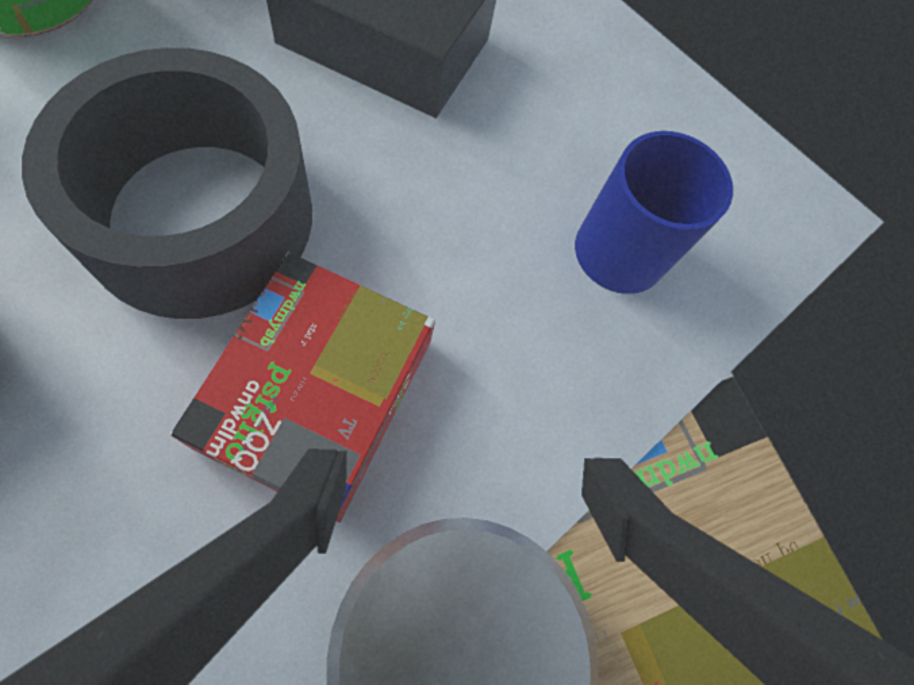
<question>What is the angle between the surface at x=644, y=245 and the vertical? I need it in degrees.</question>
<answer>0 degrees</answer>
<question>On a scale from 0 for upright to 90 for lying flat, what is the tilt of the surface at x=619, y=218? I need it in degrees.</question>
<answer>0 degrees</answer>
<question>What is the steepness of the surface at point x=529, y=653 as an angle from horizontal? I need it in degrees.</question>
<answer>0 degrees</answer>
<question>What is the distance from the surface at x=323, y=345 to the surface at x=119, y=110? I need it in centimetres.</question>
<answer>13.1 centimetres</answer>
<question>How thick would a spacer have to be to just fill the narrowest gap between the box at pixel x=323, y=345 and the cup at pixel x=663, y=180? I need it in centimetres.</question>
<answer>8.0 centimetres</answer>
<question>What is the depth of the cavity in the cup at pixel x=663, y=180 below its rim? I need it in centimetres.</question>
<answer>5.4 centimetres</answer>
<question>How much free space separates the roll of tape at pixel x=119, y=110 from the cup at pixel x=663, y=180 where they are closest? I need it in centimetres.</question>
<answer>12.2 centimetres</answer>
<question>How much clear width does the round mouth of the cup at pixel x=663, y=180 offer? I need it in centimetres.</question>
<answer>4.1 centimetres</answer>
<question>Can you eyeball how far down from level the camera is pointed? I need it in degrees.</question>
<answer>69 degrees</answer>
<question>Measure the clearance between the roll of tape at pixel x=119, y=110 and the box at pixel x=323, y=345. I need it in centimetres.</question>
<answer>0.5 centimetres</answer>
